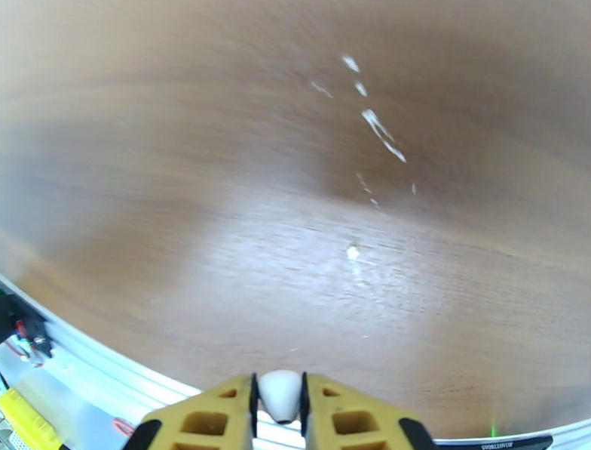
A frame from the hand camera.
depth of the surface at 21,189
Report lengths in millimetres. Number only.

213

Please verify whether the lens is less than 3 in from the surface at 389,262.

No.

